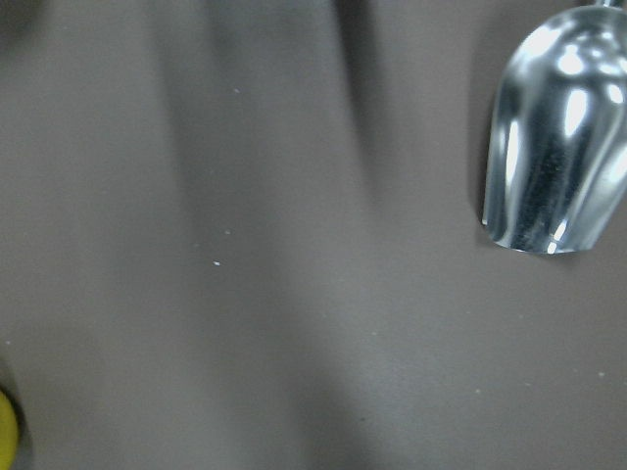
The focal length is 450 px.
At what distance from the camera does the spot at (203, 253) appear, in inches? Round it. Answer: 12 in, roughly.
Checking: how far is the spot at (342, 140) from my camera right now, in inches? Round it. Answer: About 12 in from the camera.
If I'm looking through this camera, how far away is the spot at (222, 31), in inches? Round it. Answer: Close to 12 in.
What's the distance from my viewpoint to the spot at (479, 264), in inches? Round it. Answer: Close to 12 in.
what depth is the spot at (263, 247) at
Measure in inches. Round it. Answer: Roughly 12 in from the viewpoint.
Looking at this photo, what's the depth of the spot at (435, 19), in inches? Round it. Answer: Depth: 12 in.
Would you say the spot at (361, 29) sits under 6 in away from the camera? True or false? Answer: false
